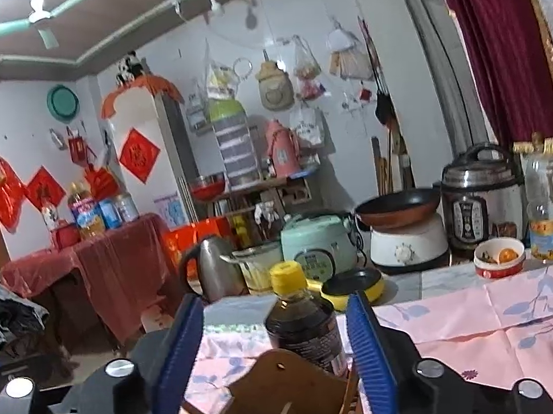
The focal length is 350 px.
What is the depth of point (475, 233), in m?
0.798
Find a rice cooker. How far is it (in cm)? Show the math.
Position in the image: (320, 244)
Edges: (282, 250), (356, 246)
Size in pixels = sqrt((356 - 282)**2 + (250 - 246)**2) = 74 px
Physical size ~ 21.5 cm
Depth = focal length * physical size / size in pixels = 350 * 21.5 / 74 = 101.7 cm
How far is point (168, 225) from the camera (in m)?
2.635
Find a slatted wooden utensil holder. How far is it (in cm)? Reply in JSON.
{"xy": [285, 404], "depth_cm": 32.6}
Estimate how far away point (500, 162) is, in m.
0.800
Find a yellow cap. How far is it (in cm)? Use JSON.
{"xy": [289, 280], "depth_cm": 34.1}
